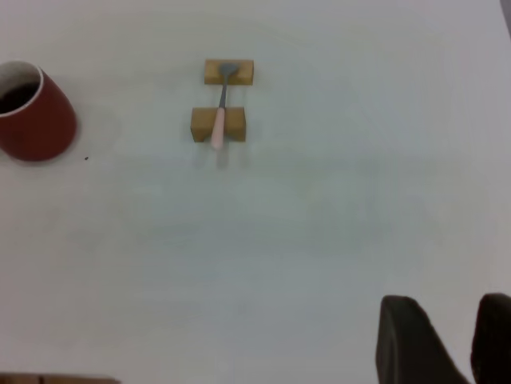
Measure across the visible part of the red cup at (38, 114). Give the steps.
Physical size ≈ 10.4 cm
Edges: (38, 67), (38, 160)
Size in pixels = 160 − 67 = 93 px
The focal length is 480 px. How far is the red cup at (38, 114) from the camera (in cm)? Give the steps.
Depth = focal length × physical size ÷ size in pixels = 480 × 10.4 ÷ 93 = 53.7 cm
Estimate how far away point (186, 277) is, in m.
0.497
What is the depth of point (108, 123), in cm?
59.8
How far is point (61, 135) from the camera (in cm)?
56.3
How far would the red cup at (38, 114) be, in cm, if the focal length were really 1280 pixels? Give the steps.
Depth = focal length × physical size ÷ size in pixels = 1280 × 10.4 ÷ 93 = 143.1 cm
